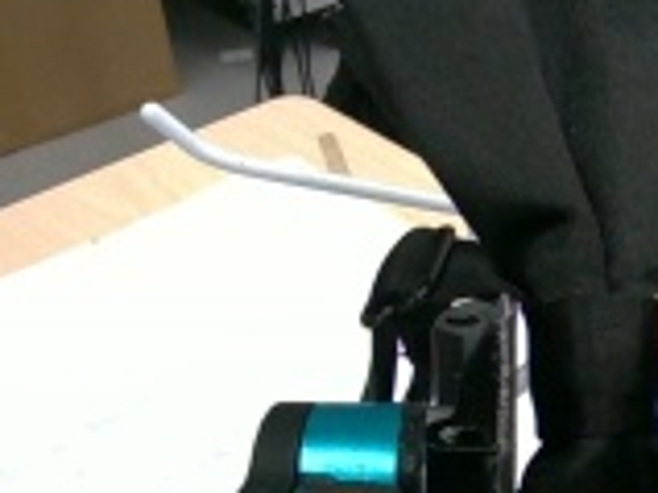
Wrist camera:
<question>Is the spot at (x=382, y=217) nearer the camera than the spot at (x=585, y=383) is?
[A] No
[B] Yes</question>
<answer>A</answer>
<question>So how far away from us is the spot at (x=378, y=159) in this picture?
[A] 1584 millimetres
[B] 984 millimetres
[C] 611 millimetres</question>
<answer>C</answer>
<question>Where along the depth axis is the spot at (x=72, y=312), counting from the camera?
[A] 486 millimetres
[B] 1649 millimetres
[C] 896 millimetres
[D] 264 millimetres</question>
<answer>A</answer>
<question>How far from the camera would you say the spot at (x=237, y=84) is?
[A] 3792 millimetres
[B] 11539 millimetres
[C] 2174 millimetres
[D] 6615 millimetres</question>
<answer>C</answer>
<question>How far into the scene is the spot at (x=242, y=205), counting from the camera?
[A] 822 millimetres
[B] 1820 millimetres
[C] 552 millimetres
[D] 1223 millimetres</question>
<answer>C</answer>
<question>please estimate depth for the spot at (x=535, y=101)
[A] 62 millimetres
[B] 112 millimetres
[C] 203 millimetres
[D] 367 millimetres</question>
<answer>B</answer>
